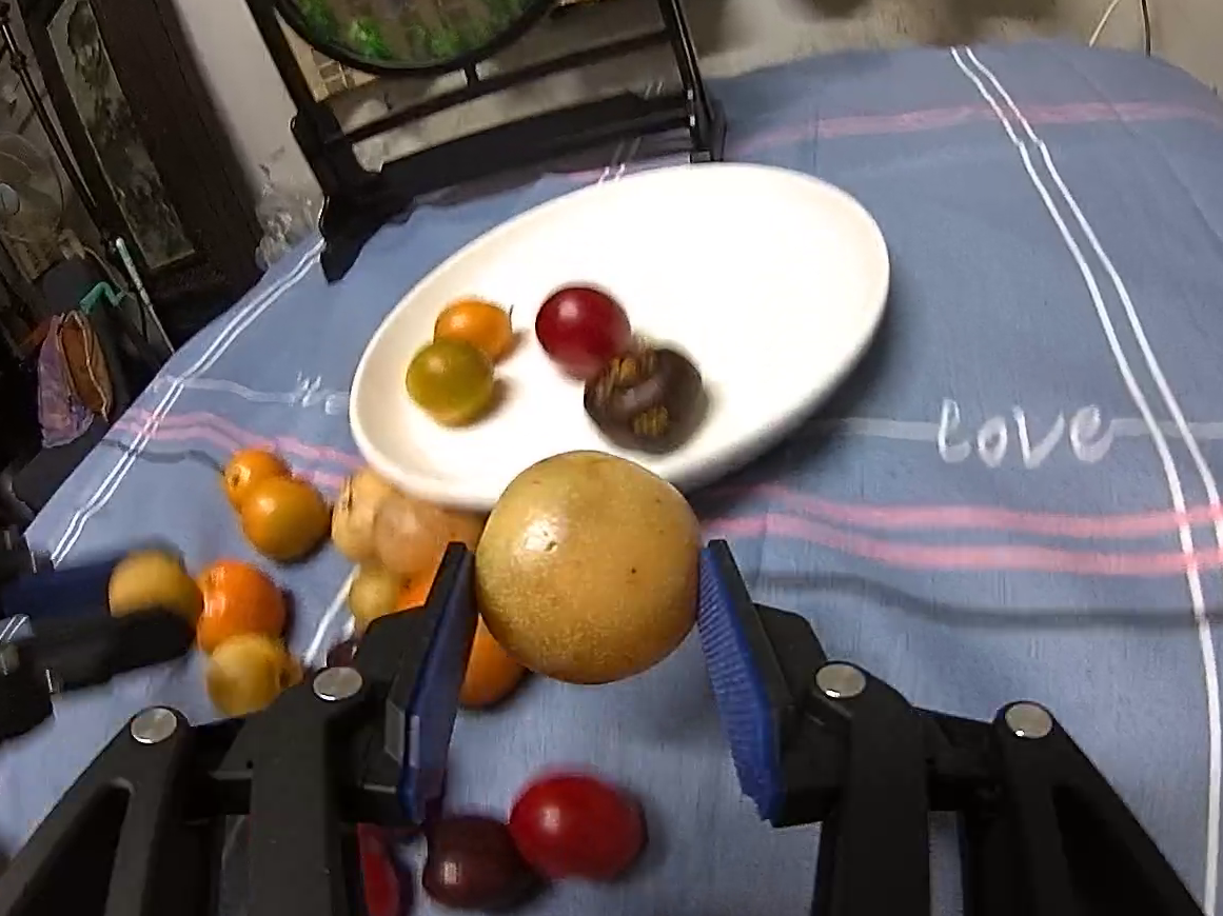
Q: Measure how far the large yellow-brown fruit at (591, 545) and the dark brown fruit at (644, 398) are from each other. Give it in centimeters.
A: I'd say 12.8 cm.
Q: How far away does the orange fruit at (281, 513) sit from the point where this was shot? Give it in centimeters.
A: Its depth is about 26.3 cm.
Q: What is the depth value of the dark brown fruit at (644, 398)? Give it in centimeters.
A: The camera is 23.2 cm from the dark brown fruit at (644, 398).
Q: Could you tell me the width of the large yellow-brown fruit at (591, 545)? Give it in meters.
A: 0.040 m or so.
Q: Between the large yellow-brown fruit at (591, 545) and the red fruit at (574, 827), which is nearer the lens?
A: the large yellow-brown fruit
